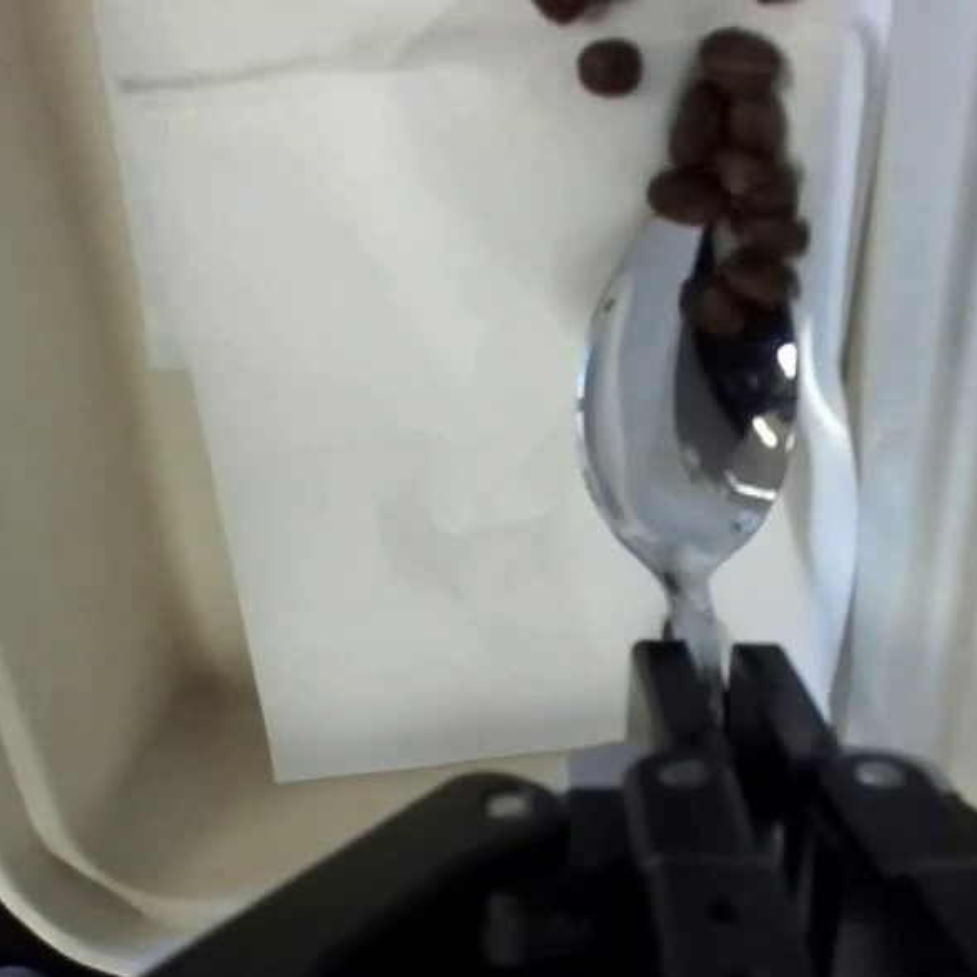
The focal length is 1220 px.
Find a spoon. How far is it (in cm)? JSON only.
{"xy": [681, 425], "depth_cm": 17.5}
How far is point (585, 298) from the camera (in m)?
0.190
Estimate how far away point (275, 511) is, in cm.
22.0
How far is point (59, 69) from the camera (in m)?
0.181
